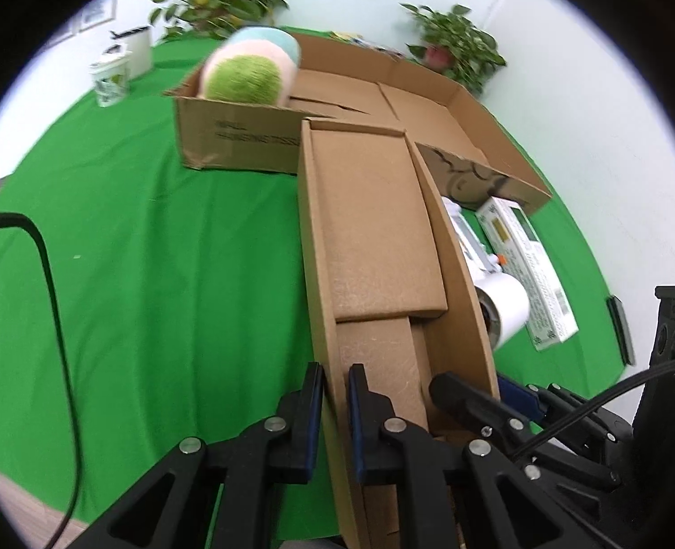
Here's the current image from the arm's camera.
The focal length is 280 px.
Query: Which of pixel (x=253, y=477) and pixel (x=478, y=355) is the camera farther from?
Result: Pixel (x=478, y=355) is the farther one.
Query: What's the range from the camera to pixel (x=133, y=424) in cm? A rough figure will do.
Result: Estimated at 10 centimetres.
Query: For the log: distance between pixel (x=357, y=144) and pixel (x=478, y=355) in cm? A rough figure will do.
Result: That's roughly 15 centimetres.
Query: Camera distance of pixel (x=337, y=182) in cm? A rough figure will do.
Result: I'd estimate 16 centimetres.
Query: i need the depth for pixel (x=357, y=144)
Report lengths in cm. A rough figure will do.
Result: The camera is 17 centimetres from pixel (x=357, y=144).
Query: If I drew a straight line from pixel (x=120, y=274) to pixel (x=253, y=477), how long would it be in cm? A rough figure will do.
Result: My estimate is 17 centimetres.
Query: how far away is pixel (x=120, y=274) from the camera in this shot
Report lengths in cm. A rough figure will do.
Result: 14 centimetres.
